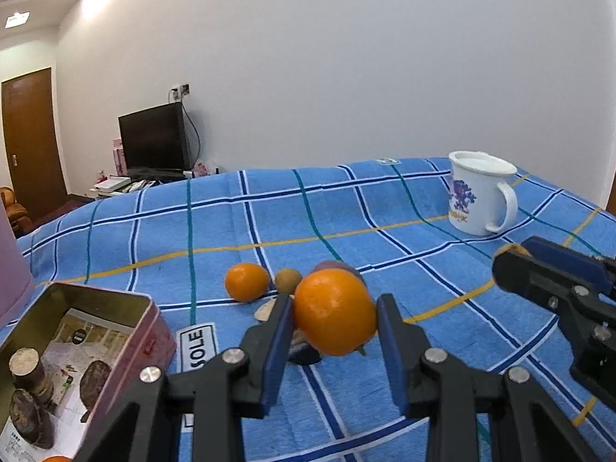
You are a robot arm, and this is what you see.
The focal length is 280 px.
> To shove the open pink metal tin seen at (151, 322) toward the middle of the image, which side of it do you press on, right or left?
Left.
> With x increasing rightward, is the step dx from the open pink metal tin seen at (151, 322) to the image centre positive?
Yes.
